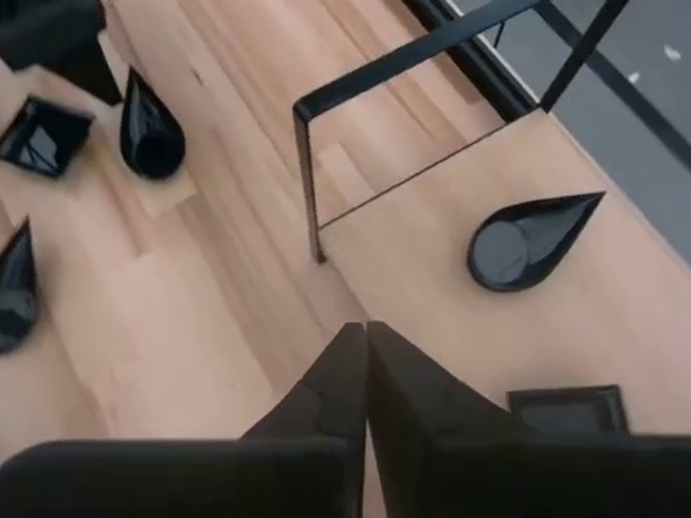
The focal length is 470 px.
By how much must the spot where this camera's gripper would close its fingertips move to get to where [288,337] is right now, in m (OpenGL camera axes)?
(-0.046, -0.036, -0.222)

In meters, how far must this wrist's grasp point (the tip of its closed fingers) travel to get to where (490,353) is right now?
0.203

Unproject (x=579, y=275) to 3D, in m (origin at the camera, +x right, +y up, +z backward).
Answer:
(0.152, -0.011, -0.311)

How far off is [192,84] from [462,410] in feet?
1.318

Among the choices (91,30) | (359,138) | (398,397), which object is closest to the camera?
(398,397)

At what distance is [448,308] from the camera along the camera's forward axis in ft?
0.981

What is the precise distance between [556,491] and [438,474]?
0.025 meters

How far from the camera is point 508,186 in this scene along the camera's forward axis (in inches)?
13.03

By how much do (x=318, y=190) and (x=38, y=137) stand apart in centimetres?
22.6

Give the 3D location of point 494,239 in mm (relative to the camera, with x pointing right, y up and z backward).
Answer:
(94, 12, -300)

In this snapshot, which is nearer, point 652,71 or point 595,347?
point 595,347

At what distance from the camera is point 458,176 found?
1.088 ft

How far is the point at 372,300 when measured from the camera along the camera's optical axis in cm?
29.9

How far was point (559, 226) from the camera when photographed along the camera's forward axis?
0.988 feet

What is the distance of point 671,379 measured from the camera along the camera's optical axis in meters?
0.291

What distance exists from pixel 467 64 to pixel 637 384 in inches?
11.14

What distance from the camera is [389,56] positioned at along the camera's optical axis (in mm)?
193

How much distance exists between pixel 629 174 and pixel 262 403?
139.7cm

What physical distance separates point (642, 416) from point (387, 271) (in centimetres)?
17.3

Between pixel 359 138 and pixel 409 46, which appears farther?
pixel 359 138

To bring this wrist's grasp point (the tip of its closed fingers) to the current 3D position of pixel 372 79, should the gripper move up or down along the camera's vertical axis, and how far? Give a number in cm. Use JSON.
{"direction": "up", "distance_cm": 9.1}

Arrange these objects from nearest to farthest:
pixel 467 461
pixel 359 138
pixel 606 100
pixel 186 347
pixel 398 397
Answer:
pixel 467 461 < pixel 398 397 < pixel 186 347 < pixel 359 138 < pixel 606 100

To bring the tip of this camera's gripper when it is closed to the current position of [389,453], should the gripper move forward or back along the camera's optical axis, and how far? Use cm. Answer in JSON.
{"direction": "back", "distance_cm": 2.6}

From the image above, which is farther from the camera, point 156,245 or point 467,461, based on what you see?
point 156,245

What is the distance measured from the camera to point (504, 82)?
1.292 ft

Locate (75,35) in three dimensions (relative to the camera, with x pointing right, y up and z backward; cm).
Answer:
(-14.3, 11.9, -24.1)

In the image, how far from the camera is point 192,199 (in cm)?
36.2
